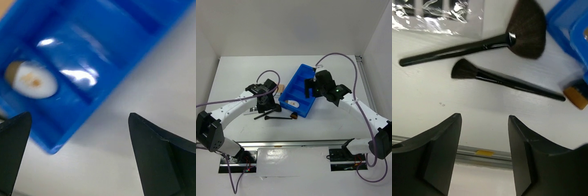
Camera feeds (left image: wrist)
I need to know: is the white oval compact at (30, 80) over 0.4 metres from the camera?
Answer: No
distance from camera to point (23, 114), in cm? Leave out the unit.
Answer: 13.0
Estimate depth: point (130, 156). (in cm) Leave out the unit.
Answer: 33.2
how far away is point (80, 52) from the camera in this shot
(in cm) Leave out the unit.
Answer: 32.3
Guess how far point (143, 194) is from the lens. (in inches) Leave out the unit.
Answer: 13.2
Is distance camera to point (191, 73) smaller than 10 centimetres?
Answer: No
